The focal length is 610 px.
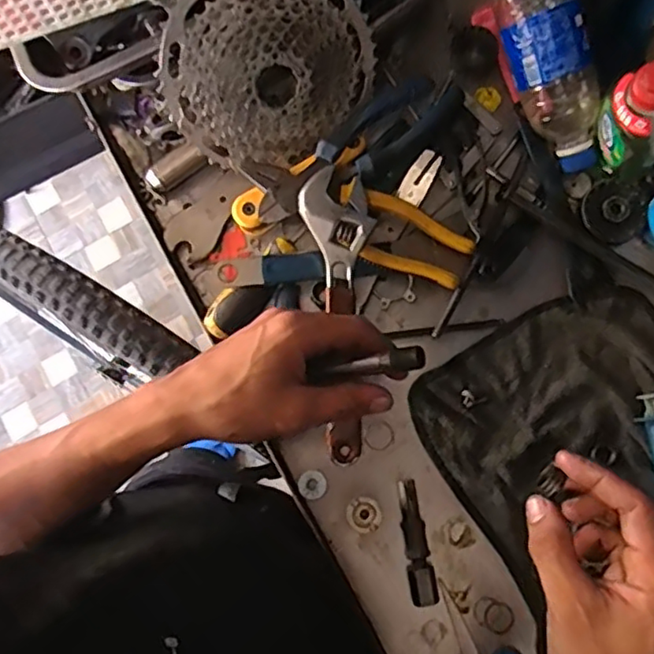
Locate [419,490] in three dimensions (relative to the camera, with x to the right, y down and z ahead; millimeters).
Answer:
(78, 137, 518)

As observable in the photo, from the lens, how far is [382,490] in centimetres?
52.2

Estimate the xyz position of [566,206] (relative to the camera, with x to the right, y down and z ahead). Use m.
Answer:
(0.224, -0.113, 0.560)

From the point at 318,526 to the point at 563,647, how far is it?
23.2 centimetres

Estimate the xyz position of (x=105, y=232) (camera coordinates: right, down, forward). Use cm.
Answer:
(-52.1, -22.5, 147.2)

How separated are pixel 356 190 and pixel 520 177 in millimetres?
154

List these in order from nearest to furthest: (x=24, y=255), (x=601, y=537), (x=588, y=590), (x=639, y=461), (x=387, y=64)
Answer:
(x=588, y=590), (x=601, y=537), (x=639, y=461), (x=387, y=64), (x=24, y=255)

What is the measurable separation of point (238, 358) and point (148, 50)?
0.284 m

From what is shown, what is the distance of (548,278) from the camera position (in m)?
0.540

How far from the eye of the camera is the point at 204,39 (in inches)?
18.68

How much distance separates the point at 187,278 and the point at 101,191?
1098mm

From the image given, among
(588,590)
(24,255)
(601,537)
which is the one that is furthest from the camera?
(24,255)

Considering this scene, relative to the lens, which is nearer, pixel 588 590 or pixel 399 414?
pixel 588 590

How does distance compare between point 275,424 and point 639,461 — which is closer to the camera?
point 275,424

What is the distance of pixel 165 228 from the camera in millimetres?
569

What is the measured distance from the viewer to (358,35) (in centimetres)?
50.0

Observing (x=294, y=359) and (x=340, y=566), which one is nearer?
(x=294, y=359)

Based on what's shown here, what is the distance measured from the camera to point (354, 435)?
0.522 meters

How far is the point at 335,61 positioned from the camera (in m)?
0.500

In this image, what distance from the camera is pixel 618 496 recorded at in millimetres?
342

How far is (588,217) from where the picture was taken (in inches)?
20.17

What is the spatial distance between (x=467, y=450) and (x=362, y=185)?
0.240m

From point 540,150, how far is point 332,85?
19.3 cm
